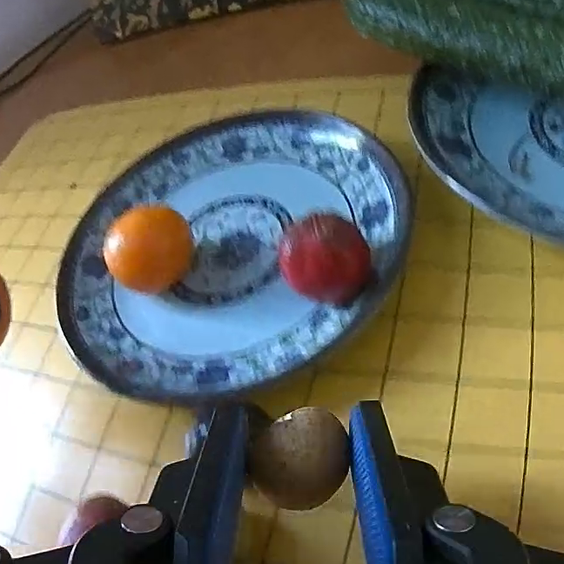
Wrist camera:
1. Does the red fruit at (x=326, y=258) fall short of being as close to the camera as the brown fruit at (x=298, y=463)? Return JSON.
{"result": "yes"}
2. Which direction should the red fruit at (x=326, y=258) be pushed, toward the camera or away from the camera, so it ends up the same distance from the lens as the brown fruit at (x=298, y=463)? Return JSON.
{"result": "toward the camera"}
